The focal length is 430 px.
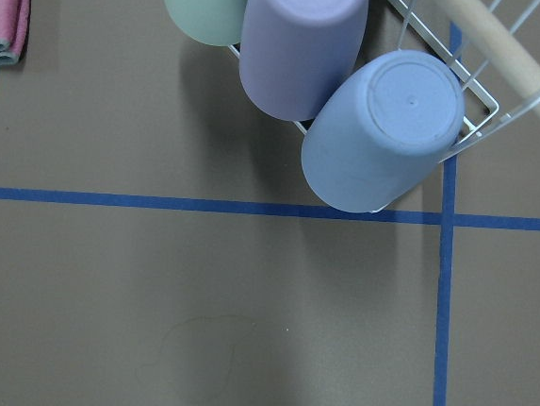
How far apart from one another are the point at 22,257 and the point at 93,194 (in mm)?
82

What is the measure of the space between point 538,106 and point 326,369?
0.816ft

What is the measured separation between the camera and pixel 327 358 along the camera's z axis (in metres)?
0.354

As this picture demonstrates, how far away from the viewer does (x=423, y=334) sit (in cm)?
35.0

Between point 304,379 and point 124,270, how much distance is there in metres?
0.175

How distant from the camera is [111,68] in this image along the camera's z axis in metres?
0.379

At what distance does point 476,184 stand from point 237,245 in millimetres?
204

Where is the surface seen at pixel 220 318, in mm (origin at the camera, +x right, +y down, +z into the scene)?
(-41, 96, 362)

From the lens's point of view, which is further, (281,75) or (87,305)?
(87,305)

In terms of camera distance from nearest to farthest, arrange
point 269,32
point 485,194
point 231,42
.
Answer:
point 269,32 → point 231,42 → point 485,194

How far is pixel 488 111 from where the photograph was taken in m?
0.355

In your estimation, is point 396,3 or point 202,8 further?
point 396,3

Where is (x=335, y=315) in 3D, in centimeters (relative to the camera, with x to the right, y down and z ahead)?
(5.4, 9.3, 35.6)

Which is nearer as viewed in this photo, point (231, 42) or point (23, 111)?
point (231, 42)

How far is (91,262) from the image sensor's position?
372 millimetres

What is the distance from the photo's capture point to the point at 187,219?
367 millimetres

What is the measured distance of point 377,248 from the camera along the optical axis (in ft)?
1.169

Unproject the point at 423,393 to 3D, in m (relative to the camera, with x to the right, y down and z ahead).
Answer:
(0.124, 0.154, 0.347)

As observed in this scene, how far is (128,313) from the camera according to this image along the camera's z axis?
1.205 ft

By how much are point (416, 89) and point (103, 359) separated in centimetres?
32.3

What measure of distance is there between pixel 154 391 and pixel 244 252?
13.8 centimetres

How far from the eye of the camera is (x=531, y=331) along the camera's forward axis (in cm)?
34.4

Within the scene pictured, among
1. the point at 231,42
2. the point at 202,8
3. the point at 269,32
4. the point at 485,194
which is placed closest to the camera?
the point at 269,32
